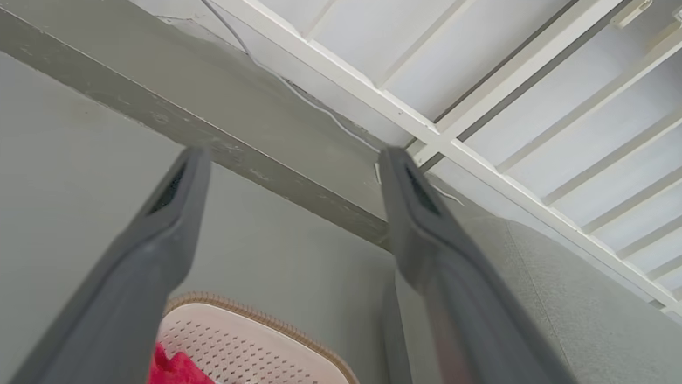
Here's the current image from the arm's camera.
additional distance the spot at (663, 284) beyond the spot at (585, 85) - 347 millimetres
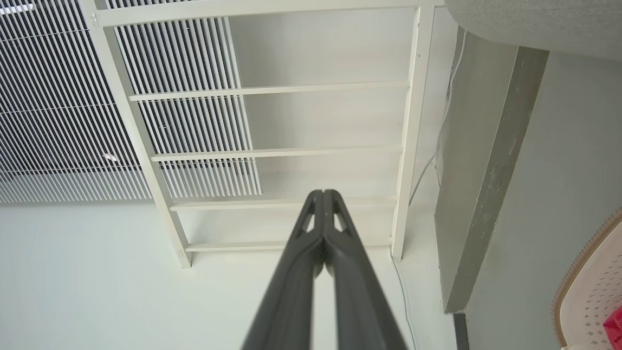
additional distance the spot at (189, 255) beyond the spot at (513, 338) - 360 millimetres
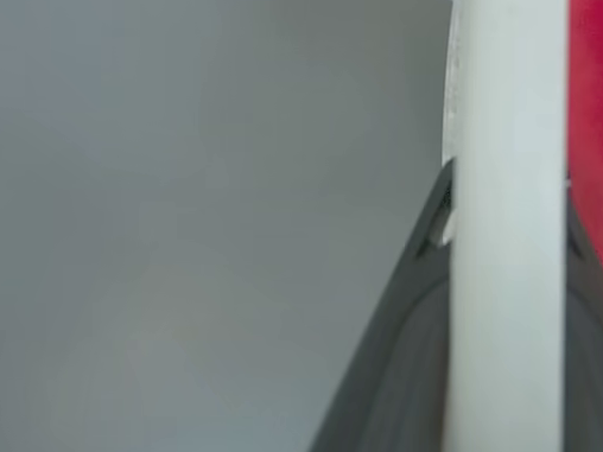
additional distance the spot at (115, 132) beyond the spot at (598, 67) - 117 millimetres
